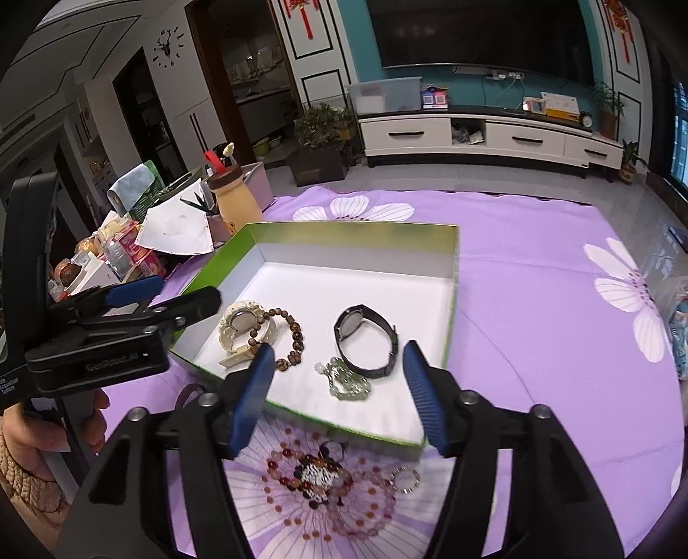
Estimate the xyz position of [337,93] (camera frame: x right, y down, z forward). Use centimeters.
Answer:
(-1.8, -143.4, 166.9)

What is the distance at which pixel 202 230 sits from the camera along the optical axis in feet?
1.445

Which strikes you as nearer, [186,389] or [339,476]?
[339,476]

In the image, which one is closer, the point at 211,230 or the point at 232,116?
the point at 211,230

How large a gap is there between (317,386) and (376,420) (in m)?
0.063

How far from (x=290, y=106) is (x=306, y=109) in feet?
6.204

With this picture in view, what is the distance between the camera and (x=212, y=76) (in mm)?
1761

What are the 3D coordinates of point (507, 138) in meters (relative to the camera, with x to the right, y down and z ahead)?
(1.078, -0.908, 1.272)

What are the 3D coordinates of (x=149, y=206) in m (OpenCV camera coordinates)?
(-0.489, -0.188, 0.533)

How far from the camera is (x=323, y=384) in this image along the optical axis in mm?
230

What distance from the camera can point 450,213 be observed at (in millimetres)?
388

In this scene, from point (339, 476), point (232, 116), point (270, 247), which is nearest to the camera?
point (339, 476)

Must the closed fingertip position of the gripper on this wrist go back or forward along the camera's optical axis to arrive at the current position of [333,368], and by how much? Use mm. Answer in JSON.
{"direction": "forward", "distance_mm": 108}

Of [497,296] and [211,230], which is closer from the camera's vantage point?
[497,296]

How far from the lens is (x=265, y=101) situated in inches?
109.18

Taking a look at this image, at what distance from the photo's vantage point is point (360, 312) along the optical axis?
0.256m

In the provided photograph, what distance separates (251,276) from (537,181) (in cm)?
176.1

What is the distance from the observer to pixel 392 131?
59.82 inches

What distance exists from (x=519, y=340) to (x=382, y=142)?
1.709 metres

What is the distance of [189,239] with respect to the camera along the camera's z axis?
1.413 ft

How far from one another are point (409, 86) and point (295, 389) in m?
1.745

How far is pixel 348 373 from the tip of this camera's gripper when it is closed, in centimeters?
10.8

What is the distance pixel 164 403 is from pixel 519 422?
0.337m

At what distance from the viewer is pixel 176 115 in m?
2.076

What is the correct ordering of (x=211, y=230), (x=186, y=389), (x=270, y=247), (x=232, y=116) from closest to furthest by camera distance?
(x=186, y=389), (x=270, y=247), (x=211, y=230), (x=232, y=116)

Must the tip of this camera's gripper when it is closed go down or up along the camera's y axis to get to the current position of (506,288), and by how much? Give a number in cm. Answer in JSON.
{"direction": "up", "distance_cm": 2.6}

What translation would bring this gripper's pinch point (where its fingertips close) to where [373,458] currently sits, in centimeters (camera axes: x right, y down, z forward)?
(2.5, 10.3, 4.2)
